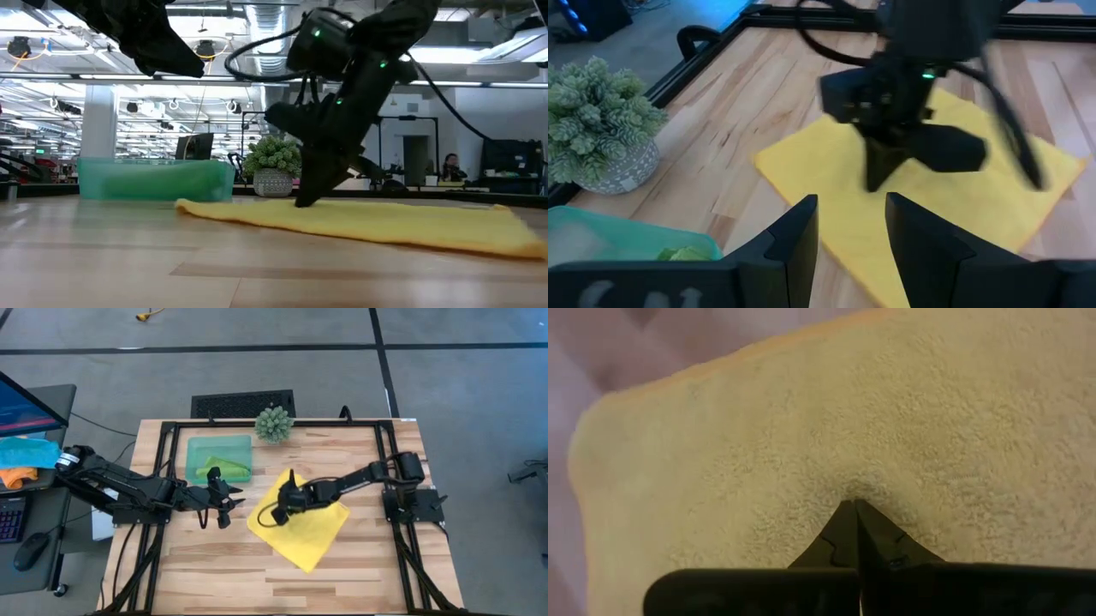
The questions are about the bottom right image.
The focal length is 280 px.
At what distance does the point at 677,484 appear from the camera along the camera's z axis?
0.131m

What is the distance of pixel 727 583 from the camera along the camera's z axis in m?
0.035

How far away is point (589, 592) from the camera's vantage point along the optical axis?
138 millimetres

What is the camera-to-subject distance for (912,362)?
0.107 meters

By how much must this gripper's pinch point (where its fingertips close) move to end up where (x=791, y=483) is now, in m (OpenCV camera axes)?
(-0.023, -0.010, 0.006)

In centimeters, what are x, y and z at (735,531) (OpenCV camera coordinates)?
(-3.7, 2.9, 11.9)

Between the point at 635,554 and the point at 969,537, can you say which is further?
the point at 635,554

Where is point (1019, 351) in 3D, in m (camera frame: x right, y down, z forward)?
(0.070, -0.039, 0.097)

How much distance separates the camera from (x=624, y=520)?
13.8 cm

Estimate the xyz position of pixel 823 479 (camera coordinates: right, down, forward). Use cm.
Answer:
(0.1, 0.6, 11.1)

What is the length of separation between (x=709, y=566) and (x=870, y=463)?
0.083 meters

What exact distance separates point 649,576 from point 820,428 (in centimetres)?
10.6

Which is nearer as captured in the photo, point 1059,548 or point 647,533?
point 1059,548

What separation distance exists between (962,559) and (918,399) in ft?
0.194

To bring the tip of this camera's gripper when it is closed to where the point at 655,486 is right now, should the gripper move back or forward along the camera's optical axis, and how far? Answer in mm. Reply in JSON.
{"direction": "forward", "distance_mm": 25}

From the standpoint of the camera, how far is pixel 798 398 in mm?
118

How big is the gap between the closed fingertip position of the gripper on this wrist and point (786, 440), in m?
0.038

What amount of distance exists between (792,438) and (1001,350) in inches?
3.33

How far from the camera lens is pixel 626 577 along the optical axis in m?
0.133

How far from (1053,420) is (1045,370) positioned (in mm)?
18

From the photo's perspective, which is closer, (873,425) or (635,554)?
(873,425)

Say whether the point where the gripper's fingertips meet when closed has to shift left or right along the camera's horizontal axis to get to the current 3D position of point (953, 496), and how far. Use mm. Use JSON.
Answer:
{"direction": "right", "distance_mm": 35}

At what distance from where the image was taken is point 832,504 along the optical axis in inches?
4.33

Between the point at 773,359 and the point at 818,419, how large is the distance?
0.036 meters

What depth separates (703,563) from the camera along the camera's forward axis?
0.122 meters
